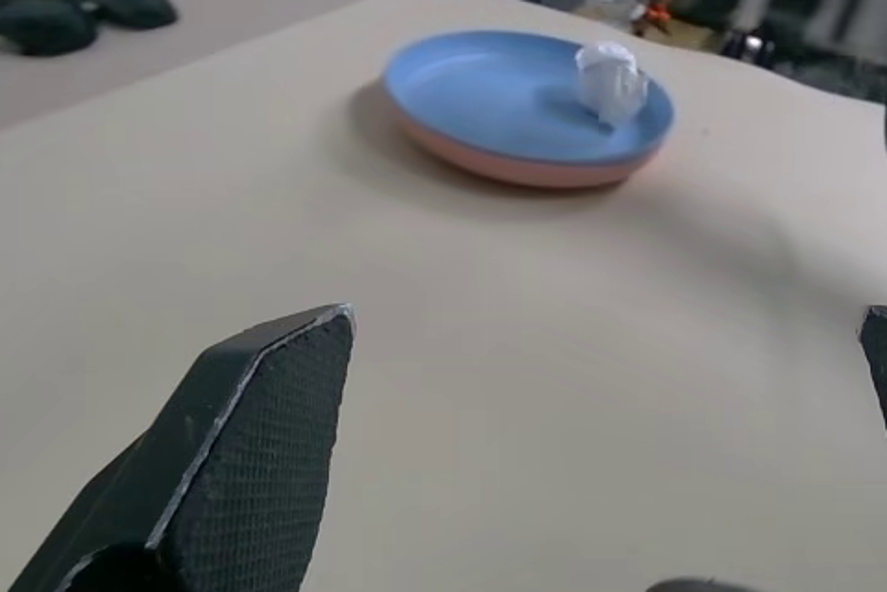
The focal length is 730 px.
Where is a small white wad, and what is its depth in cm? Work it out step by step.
Pixel: (608, 82)
Opposite edges: (579, 50), (638, 109)
Span in the image = √((638 − 579)² + (109 − 50)²) = 83 px
Actual span ≈ 5.7 cm
Depth = focal length × actual span ÷ span in the image = 730 × 5.7 ÷ 83 = 50.1 cm
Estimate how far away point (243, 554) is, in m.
0.067
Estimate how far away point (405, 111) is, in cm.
41.6
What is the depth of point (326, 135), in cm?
43.8
